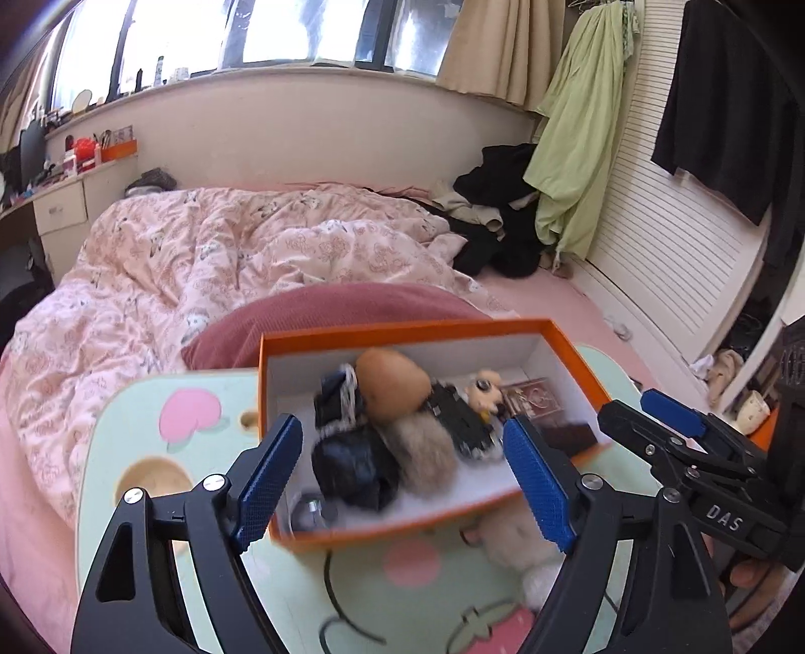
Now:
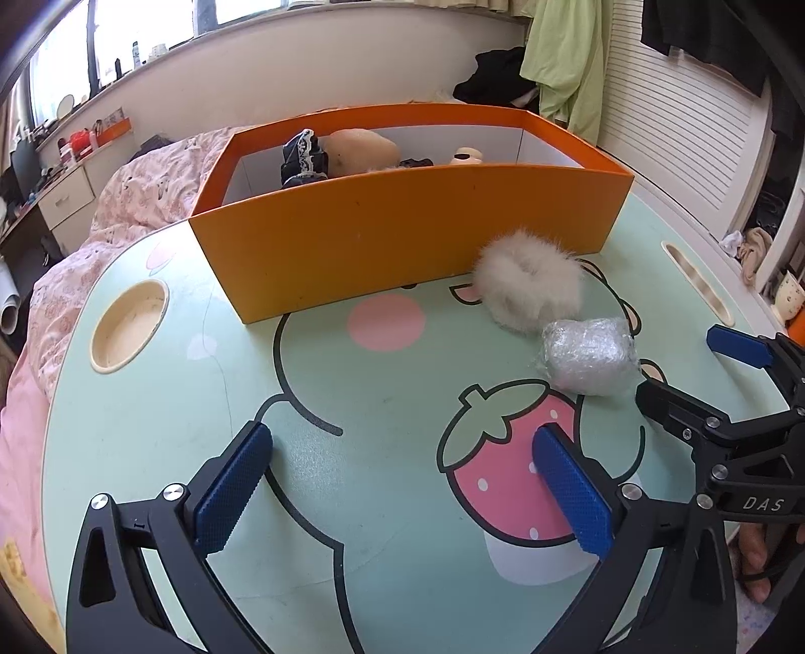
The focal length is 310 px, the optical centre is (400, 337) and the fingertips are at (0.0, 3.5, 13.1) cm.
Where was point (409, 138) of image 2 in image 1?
[436, 355]
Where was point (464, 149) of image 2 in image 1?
[485, 373]
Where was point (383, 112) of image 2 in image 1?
[415, 332]
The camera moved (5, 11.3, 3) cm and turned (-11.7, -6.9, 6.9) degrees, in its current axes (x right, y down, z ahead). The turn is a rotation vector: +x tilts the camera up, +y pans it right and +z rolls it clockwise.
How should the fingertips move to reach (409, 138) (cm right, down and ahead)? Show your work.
Match in image 1: (436, 355)
Lens distortion: too large to triangulate
Estimated depth: about 20.3 cm
Right of the camera: about 0.7 cm
Down from the camera: about -15.3 cm
Offset = (right, down, depth) - fingertips = (0.7, -15.3, 20.3) - (0.0, 3.5, 13.1) = (0.7, -18.8, 7.2) cm
Would closing now pinch that exact spot? no
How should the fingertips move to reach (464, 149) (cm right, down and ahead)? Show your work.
Match in image 1: (485, 373)
Lens distortion: too large to triangulate
Estimated depth: about 19.7 cm
Right of the camera: about 4.8 cm
Down from the camera: about -14.0 cm
Offset = (right, down, depth) - fingertips = (4.8, -14.0, 19.7) - (0.0, 3.5, 13.1) = (4.8, -17.5, 6.6) cm
Would closing now pinch that exact spot? no
